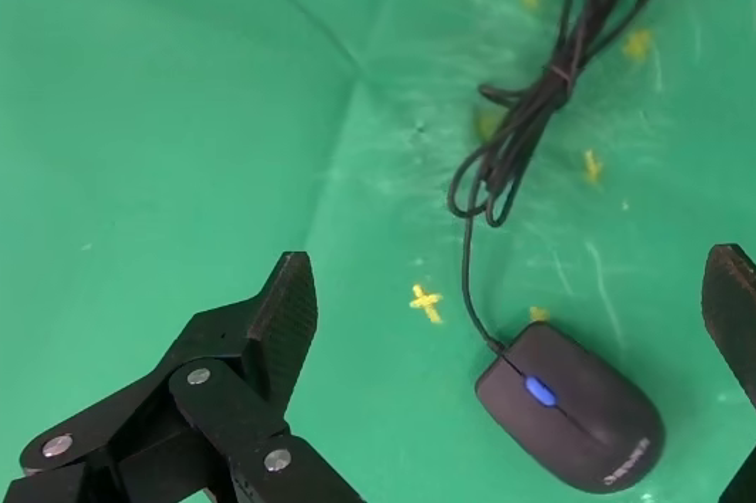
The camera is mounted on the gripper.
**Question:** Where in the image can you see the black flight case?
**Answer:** not in this picture

**Question:** Where in the image can you see the small black oval mouse?
**Answer:** column 569, row 408

